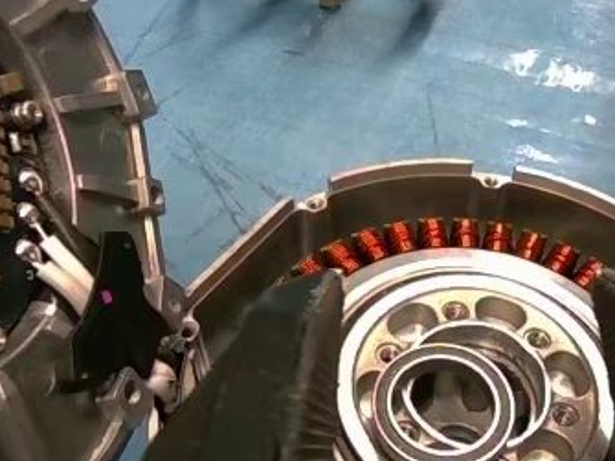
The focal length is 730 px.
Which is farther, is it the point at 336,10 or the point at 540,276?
the point at 336,10

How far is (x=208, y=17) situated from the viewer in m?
0.250

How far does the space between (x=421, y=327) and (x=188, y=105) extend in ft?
0.389

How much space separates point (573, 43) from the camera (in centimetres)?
23.9

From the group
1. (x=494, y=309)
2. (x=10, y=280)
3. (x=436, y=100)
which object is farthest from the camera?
(x=436, y=100)

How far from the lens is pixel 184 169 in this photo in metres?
0.192

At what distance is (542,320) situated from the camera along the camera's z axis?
4.58 inches

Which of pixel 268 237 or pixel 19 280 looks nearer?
pixel 19 280

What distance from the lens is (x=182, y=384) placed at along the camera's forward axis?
4.22 inches

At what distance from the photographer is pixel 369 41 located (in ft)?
0.787

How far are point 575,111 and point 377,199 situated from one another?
10.4 cm

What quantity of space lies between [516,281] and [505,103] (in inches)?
4.08

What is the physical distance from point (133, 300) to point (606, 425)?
7.0 cm

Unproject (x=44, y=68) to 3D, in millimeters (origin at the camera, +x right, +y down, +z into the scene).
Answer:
(-36, -22, 105)

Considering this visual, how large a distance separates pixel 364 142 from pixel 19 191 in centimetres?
11.5

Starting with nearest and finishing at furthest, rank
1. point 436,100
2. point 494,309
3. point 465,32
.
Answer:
point 494,309 < point 436,100 < point 465,32

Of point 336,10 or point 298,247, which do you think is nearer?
point 298,247

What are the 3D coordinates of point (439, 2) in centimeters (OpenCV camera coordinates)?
(4.8, -8.3, 25.9)

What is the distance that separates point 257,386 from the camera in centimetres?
8.5

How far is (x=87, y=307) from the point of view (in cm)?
9.6

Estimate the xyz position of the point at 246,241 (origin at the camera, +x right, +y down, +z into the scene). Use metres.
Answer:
(-0.010, 0.002, 0.126)

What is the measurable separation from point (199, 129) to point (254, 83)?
27 millimetres

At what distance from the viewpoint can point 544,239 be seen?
0.132m
